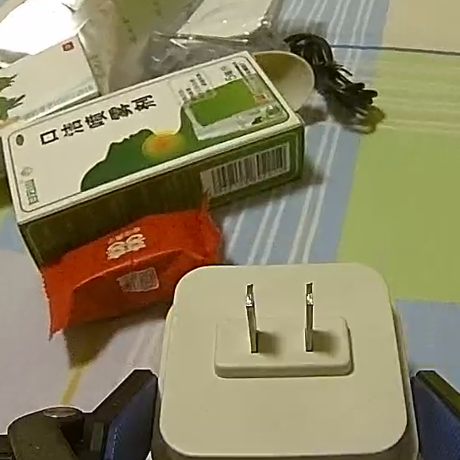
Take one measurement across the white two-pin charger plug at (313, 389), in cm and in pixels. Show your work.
True span ≈ 5.0 cm
Endpoints: (160, 392), (409, 388)
Span in pixels = √((409 − 160)² + (392 − 388)²) = 249 px
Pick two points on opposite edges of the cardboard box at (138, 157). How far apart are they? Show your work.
True span ≈ 11.2 cm
Endpoints: (13, 200), (289, 107)
Span in pixels = √((289 − 13)² + (200 − 107)²) = 291 px
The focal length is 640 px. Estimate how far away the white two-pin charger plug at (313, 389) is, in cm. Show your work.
Distance = focal length × true span / span in pixels = 640 × 5.0 / 249 = 12.9 cm
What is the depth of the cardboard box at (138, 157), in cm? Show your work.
Distance = focal length × true span / span in pixels = 640 × 11.2 / 291 = 24.6 cm
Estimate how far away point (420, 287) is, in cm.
22.0
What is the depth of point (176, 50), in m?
0.31
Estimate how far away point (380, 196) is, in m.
0.25
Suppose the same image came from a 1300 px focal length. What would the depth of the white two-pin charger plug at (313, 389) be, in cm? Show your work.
Distance = focal length × true span / span in pixels = 1300 × 5.0 / 249 = 26.1 cm
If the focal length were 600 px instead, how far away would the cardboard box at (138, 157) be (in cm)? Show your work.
Distance = focal length × true span / span in pixels = 600 × 11.2 / 291 = 23.1 cm
